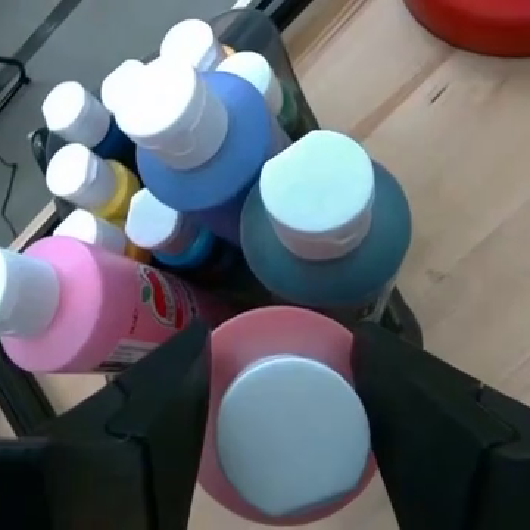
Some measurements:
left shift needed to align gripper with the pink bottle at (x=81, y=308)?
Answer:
yes
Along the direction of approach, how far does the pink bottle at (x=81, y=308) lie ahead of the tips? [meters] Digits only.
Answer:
0.052
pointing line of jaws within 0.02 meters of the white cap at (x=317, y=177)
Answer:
no
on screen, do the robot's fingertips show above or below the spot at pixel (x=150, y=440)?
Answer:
above
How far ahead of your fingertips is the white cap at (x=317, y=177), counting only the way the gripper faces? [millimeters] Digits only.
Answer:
22
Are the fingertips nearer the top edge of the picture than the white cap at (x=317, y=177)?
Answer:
no
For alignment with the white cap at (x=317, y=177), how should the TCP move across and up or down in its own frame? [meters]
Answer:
0.009 to the right, 0.036 up
